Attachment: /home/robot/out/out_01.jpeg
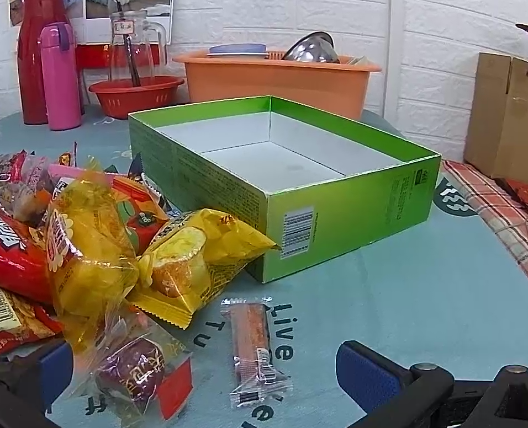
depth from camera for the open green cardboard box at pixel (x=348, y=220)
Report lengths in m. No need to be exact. 0.31m
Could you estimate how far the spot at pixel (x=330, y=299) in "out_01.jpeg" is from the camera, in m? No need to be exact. 0.27m
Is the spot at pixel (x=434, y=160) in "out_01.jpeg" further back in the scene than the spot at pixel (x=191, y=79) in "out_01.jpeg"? no
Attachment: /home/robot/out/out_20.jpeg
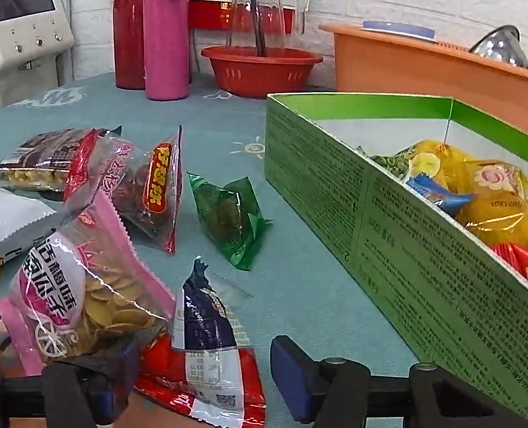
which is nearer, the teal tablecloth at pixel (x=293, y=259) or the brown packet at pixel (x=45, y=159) the teal tablecloth
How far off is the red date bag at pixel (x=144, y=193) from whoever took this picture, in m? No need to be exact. 0.23m
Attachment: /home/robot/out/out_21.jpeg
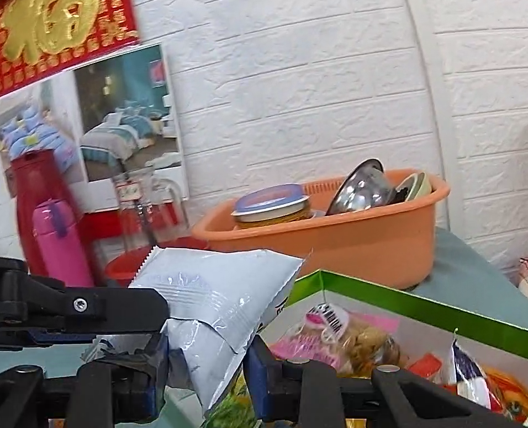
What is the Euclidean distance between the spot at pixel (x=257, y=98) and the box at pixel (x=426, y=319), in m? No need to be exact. 0.48m
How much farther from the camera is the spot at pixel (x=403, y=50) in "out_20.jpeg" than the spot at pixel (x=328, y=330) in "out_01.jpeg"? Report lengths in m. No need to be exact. 0.15m
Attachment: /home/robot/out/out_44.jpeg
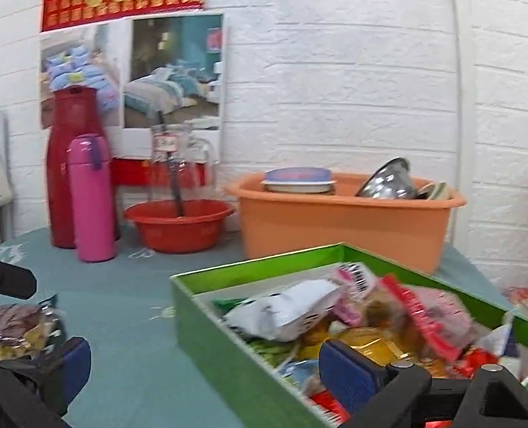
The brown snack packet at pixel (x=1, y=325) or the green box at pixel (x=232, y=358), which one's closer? the green box
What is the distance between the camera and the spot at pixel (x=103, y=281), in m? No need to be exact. 0.53m
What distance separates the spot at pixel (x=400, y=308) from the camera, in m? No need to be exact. 0.26m
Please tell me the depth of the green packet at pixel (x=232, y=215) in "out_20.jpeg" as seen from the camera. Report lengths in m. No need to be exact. 0.23m
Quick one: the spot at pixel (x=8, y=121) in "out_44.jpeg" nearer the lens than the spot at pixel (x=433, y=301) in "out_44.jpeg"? no
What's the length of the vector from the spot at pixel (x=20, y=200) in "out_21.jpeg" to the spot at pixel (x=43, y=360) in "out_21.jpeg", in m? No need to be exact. 0.30m
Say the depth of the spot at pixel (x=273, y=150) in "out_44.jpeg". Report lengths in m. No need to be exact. 0.75m
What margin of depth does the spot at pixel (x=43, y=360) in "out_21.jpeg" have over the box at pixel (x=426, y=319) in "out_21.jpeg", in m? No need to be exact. 0.16m
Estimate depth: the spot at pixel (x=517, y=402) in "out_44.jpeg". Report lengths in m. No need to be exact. 0.07m
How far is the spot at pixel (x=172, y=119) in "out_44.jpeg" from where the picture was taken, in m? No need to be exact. 0.73m
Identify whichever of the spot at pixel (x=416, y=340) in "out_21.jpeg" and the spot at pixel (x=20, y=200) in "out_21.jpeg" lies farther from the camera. the spot at pixel (x=20, y=200) in "out_21.jpeg"
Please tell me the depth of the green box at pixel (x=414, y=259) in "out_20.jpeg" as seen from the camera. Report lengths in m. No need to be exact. 0.17m
